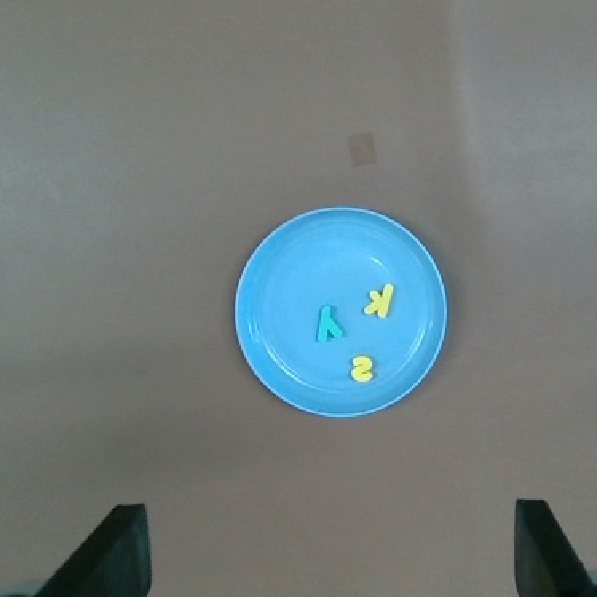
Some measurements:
Prompt: How far left/right must the TCP travel to sit in line with the blue plate located at (331, 256)?
Response: Roughly 3.1 centimeters to the left for the blue plate located at (331, 256).

Prompt: Would the gripper still be short of the blue plate located at (331, 256) after advancing 23 centimeters in the direction it points?
Response: yes

Prompt: Teleop question: on the wrist feed, do I drive up or down to aim at the blue plate located at (331, 256)?
Response: Up, as the camera sees it.

